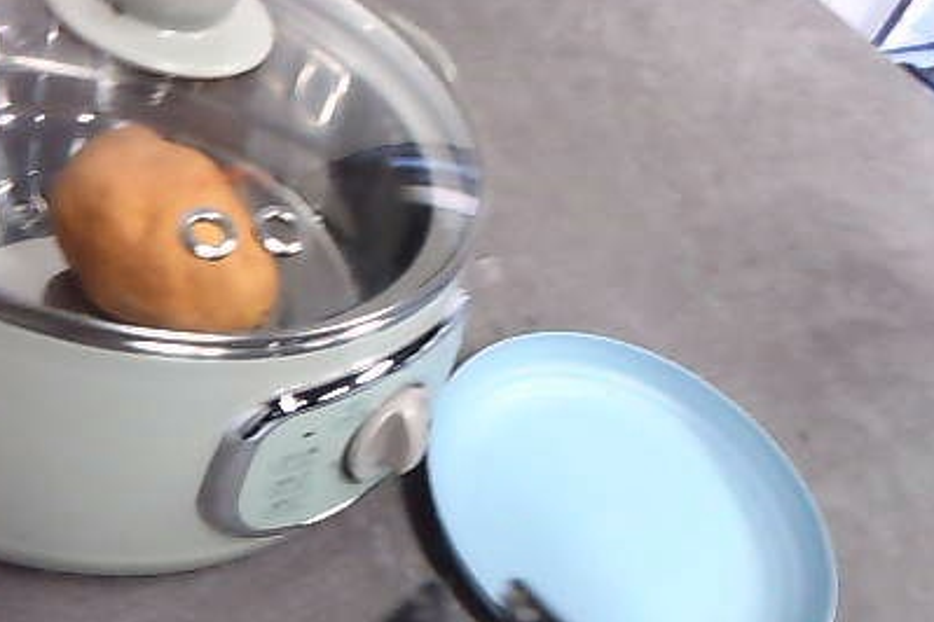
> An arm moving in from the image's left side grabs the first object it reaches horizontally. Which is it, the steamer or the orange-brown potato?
the steamer
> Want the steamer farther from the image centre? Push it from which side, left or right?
right
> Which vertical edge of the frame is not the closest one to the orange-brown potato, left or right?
right
